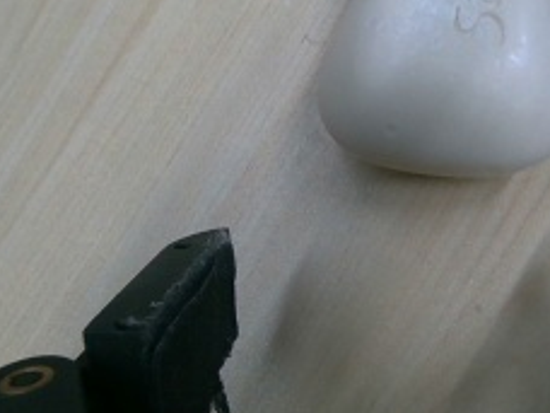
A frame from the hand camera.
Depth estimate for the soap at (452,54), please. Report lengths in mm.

I'd say 91 mm.

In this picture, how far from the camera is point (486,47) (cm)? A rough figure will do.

I'd say 9 cm.

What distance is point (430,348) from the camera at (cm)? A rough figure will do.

Around 11 cm.

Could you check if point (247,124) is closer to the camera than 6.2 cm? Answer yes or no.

no

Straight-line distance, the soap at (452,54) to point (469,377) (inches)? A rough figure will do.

I'd say 3 in.

